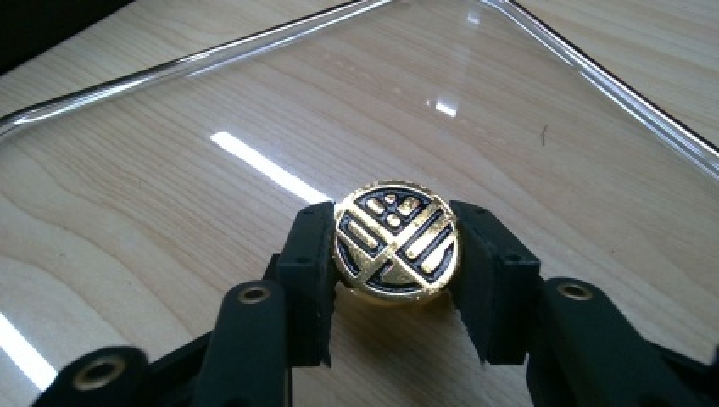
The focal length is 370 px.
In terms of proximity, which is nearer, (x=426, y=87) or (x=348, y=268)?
(x=348, y=268)

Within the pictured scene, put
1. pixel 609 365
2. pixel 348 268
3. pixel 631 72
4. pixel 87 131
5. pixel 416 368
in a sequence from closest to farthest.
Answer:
pixel 609 365, pixel 348 268, pixel 416 368, pixel 87 131, pixel 631 72

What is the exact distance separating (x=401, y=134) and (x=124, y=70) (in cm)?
12.6

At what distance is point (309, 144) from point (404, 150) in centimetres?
3.6

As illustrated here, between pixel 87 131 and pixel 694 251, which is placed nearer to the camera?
pixel 694 251

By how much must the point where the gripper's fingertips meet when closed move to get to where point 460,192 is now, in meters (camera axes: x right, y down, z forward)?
(0.027, -0.010, 0.018)

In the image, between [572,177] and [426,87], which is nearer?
[572,177]

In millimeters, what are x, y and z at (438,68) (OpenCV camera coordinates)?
(35, -60, 164)

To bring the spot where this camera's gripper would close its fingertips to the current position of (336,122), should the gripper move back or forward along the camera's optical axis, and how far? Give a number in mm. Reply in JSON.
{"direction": "forward", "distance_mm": 35}

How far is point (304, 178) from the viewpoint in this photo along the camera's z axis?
0.436 ft

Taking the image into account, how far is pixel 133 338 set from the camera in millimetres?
104

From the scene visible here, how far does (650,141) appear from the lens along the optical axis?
14.3 centimetres

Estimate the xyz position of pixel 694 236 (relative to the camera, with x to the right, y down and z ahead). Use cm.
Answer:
(11.2, 1.1, 12.2)

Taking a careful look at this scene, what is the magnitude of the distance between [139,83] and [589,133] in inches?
7.39

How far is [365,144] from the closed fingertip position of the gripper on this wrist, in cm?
4.2

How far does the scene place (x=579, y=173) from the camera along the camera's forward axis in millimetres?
135

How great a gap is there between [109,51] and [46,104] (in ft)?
0.121

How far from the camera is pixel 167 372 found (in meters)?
0.059

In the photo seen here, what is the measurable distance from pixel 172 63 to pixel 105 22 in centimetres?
5.1

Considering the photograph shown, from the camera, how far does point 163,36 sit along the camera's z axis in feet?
0.573

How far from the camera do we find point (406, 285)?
76 mm

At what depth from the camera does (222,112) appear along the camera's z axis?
0.491ft

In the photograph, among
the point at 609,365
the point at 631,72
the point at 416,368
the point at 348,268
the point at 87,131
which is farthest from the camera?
the point at 631,72

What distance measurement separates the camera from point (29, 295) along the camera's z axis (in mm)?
110

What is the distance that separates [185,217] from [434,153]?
0.092 metres

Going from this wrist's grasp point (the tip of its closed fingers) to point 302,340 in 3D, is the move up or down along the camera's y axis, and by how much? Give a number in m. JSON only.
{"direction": "down", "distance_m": 0.020}

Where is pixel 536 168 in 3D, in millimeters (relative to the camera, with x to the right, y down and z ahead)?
(66, -13, 136)
